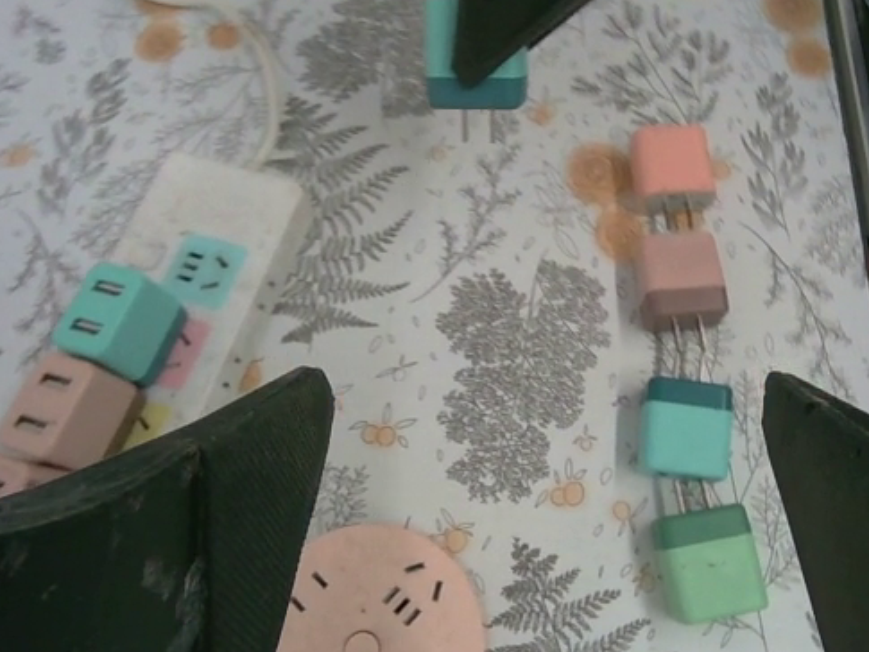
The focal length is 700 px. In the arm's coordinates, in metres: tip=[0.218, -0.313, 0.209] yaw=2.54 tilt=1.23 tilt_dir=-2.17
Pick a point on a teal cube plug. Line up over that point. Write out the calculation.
Teal cube plug: at (119, 323)
Spot straight below the gripper: (549, 485)
Offset right in the picture ~ -0.177 m
Offset up in the picture ~ 0.054 m
Picture right, in the arm's axes = (cos(yaw), sin(yaw)) = (cos(2.54), sin(2.54)) = (-0.824, 0.566)
Picture up, in the arm's axes = (-sin(yaw), cos(yaw)) = (-0.566, -0.824)
Move = offset right * picture right + offset up * picture up = -0.177 * (-0.824, 0.566) + 0.054 * (-0.566, -0.824) = (0.115, -0.145) m
Target = tip + move = (0.218, -0.313) + (0.115, -0.145) = (0.333, -0.458) m
Length of the move = sqrt(0.115**2 + (-0.145)**2) = 0.185 m
Already lined up (within 0.02 m)? 0.185 >= 0.02, so no
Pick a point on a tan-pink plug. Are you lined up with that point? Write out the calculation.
Tan-pink plug: at (52, 412)
Spot straight below the gripper: (549, 485)
Offset right in the picture ~ -0.194 m
Offset up in the picture ~ 0.017 m
Picture right, in the arm's axes = (cos(yaw), sin(yaw)) = (cos(2.54), sin(2.54)) = (-0.824, 0.566)
Picture up, in the arm's axes = (-sin(yaw), cos(yaw)) = (-0.566, -0.824)
Move = offset right * picture right + offset up * picture up = -0.194 * (-0.824, 0.566) + 0.017 * (-0.566, -0.824) = (0.150, -0.124) m
Target = tip + move = (0.218, -0.313) + (0.150, -0.124) = (0.368, -0.437) m
Length of the move = sqrt(0.150**2 + (-0.124)**2) = 0.195 m
Lined up (within 0.02 m)? 0.195 >= 0.02, so no
